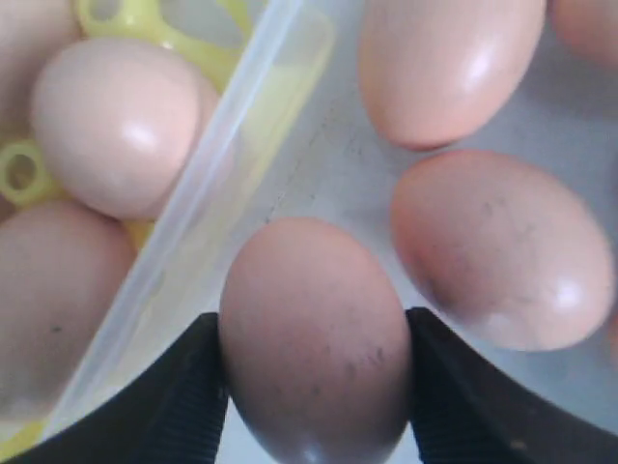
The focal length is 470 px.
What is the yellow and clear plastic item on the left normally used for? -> Holding things
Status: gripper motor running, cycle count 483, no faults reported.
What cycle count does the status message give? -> 483 cycles
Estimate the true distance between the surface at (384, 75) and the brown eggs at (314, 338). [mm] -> 67 mm
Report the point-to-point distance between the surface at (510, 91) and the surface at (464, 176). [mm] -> 25 mm
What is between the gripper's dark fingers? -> The gripper has a brown egg between its fingers.
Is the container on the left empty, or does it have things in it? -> It has things in it
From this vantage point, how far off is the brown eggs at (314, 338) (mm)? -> 93 mm
